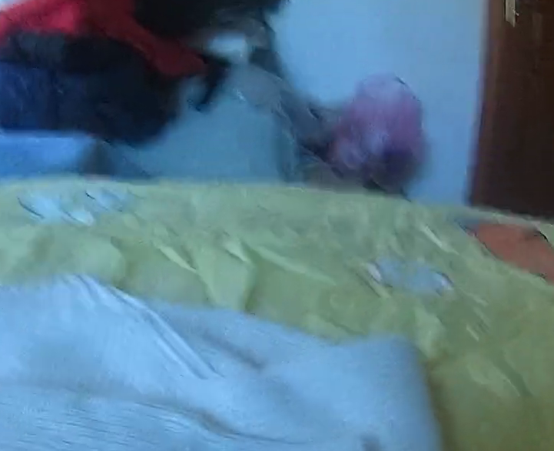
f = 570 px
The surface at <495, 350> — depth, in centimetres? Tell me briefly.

The camera sees the surface at <495, 350> at a depth of 31 centimetres.

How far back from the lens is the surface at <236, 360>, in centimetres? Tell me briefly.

The estimated depth of the surface at <236, 360> from the camera is 26 centimetres.

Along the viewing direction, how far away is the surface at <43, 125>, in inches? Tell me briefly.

Relative to the camera, the surface at <43, 125> sits at a depth of 56 inches.

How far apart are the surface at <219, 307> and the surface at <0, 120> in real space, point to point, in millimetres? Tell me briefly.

A string stretched from the surface at <219, 307> to the surface at <0, 120> would measure 1349 millimetres.

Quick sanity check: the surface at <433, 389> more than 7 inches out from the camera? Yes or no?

yes

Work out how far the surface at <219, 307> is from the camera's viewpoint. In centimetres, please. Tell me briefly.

The camera is separated from the surface at <219, 307> by 33 centimetres.

